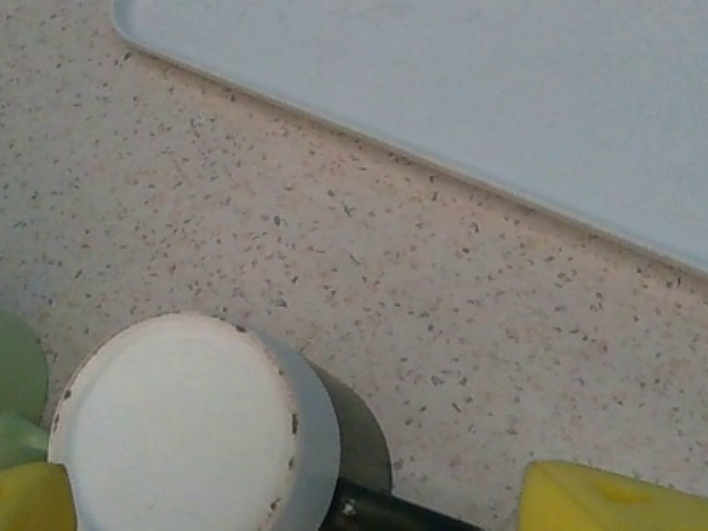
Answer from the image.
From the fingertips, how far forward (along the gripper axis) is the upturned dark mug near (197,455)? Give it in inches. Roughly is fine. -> about 2 inches
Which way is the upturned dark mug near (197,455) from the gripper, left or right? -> left
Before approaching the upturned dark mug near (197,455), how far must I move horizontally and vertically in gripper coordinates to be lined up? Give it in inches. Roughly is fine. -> left by 1 inch / down by 2 inches
